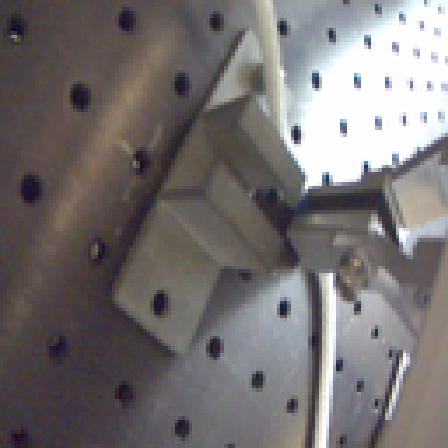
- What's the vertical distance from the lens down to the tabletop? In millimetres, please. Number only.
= 102
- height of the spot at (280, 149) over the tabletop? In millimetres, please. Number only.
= 27
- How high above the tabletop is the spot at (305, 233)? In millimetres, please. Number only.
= 21
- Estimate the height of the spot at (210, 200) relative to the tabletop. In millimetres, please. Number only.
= 27
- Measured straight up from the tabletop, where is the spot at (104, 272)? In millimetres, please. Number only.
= 0
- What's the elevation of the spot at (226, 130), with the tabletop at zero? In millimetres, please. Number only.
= 21
